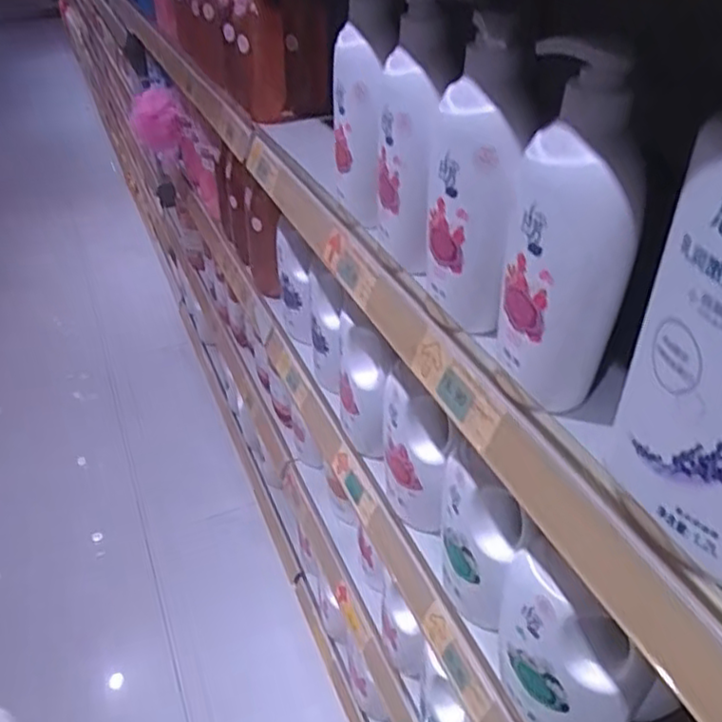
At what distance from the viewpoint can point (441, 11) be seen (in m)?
0.506

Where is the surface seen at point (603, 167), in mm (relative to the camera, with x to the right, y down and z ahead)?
(125, -100, 356)

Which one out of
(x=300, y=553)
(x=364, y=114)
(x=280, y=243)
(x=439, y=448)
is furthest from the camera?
(x=300, y=553)

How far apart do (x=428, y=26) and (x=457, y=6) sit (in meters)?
0.026

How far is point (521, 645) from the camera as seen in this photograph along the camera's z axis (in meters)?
0.535

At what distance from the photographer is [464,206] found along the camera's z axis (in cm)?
46.0

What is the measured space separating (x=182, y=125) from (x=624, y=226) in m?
1.121

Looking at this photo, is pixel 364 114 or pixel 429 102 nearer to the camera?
pixel 429 102

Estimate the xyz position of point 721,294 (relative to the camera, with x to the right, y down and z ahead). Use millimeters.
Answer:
(146, -27, 280)

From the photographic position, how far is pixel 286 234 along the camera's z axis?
92.7cm

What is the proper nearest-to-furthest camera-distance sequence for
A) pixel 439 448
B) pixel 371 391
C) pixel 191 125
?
pixel 439 448
pixel 371 391
pixel 191 125

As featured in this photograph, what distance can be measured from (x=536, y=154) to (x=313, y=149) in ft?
2.121

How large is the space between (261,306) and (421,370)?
0.565m

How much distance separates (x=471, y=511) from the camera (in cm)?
58.9

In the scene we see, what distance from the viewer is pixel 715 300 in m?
0.283

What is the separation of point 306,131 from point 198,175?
0.539m

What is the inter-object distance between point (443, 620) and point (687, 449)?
424 millimetres

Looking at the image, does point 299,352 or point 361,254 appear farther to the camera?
point 299,352

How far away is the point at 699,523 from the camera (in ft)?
1.082

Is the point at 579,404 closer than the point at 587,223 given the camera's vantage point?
No

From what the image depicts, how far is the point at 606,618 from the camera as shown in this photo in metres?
0.487

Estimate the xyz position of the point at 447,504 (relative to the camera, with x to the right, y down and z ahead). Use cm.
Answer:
(7.8, 13.0, 62.2)

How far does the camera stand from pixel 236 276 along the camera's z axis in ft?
3.925
